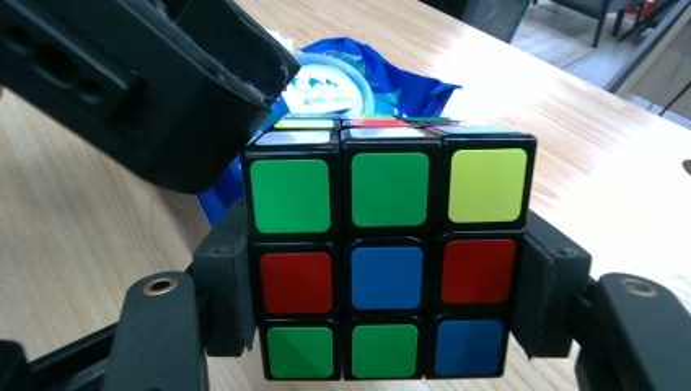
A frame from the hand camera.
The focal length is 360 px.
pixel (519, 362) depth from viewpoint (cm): 16
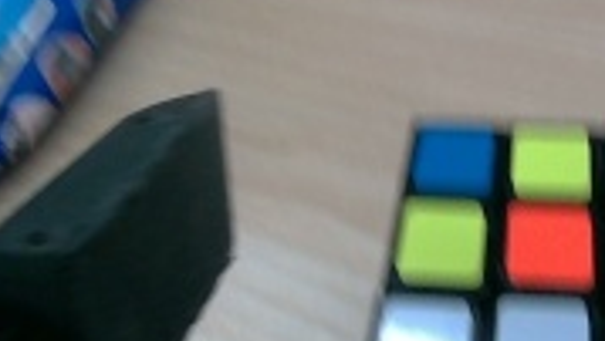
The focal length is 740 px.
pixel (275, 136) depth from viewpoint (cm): 23
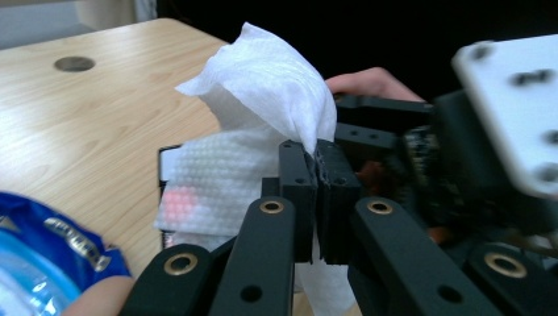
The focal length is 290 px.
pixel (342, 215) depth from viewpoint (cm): 8
